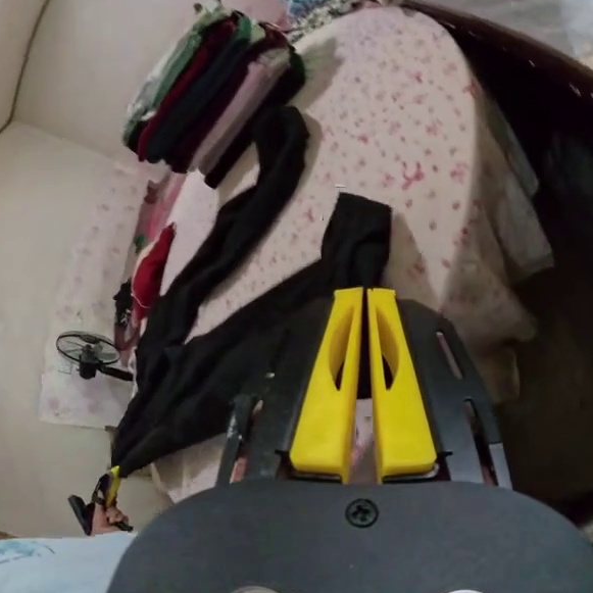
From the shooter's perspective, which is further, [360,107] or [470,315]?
[360,107]

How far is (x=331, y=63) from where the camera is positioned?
43.9 cm

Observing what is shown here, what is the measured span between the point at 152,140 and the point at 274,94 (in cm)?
27.4

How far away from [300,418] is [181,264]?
2.492 feet

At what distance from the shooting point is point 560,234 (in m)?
0.552

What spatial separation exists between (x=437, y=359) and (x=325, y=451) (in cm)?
4.3

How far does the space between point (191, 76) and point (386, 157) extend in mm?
440

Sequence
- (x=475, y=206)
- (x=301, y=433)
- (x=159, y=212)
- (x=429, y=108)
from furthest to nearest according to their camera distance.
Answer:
(x=159, y=212) > (x=429, y=108) > (x=475, y=206) > (x=301, y=433)

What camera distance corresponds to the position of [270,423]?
70mm

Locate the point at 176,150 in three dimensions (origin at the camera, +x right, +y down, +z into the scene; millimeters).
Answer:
(-278, -314, 572)

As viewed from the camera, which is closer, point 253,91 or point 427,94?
point 427,94

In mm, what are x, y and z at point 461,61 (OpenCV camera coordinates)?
(162, -256, 210)

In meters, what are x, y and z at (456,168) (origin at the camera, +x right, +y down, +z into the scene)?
(0.126, -0.105, 0.194)

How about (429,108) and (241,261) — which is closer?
(429,108)

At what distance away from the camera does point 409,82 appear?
0.859ft

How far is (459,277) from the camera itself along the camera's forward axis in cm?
18.4

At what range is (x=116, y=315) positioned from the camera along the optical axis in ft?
6.813

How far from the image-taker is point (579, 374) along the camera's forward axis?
1.497ft

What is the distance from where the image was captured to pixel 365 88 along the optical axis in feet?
1.070

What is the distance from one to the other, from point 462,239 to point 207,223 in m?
0.596

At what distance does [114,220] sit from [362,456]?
2965 millimetres

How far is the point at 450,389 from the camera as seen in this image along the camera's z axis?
0.068 m

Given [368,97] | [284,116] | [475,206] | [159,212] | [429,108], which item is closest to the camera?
[475,206]
